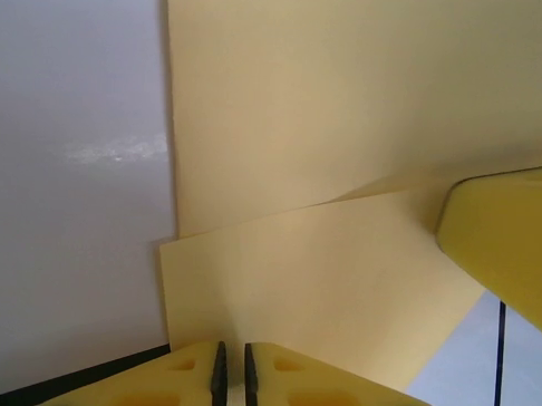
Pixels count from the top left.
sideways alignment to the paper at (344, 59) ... right by 0.025 metres
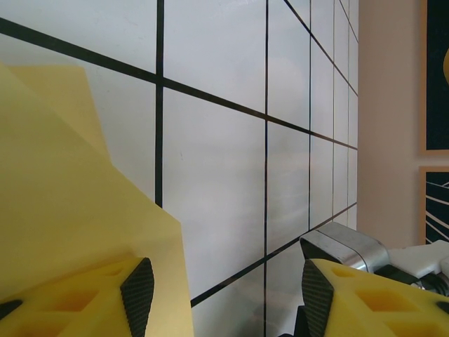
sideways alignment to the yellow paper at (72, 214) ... left by 0.046 metres
